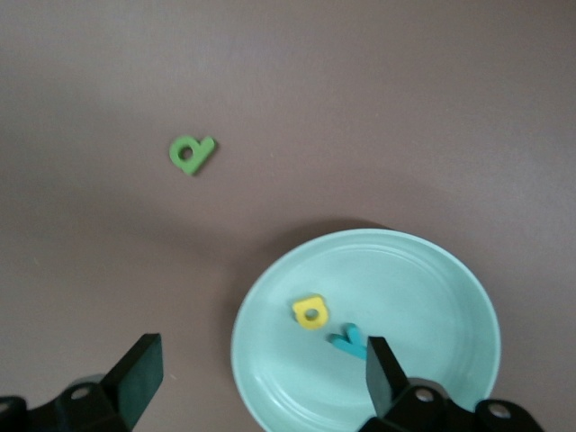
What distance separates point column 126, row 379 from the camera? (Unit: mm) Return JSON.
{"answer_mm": 117}

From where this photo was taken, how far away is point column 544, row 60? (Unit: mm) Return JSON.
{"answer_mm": 240}

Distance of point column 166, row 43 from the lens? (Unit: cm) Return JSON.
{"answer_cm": 24.7}

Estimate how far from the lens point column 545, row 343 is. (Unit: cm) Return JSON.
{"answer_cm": 28.0}

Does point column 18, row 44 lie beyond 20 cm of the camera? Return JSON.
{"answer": true}

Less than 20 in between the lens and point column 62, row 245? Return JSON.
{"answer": true}

